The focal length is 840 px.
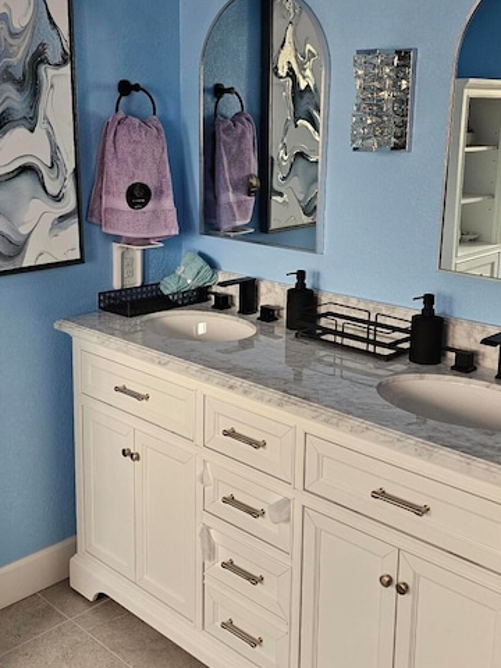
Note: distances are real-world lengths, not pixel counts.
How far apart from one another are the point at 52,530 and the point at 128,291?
2.83 ft

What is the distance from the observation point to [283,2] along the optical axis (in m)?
2.52

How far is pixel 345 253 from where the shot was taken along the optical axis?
8.32 ft

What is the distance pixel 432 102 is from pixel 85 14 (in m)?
1.14

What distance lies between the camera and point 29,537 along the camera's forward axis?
283 centimetres

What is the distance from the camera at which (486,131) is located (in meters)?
2.14

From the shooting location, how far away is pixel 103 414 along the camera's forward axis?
8.52 ft

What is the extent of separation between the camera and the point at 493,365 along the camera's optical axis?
88.4 inches

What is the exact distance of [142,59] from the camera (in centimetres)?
278

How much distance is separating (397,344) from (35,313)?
3.79 ft

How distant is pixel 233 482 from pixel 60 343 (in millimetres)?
882

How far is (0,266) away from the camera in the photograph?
2527mm

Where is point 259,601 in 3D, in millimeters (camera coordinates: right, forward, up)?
(22, 2245, -699)

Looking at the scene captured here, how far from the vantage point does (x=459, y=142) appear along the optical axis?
7.24 ft

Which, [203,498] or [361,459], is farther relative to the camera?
[203,498]

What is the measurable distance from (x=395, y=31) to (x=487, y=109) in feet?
1.18

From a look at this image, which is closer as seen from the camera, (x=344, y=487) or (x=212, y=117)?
(x=344, y=487)

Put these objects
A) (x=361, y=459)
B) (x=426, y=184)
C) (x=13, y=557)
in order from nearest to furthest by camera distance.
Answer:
(x=361, y=459) < (x=426, y=184) < (x=13, y=557)

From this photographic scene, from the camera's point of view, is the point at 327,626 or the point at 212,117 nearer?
the point at 327,626

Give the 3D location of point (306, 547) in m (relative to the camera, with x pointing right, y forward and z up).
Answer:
(0.14, 2.08, -0.52)

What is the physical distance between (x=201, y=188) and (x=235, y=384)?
1.04m

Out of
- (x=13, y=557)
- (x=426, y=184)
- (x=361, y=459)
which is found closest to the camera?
(x=361, y=459)

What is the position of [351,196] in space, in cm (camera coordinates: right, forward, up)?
(30, 248, 41)
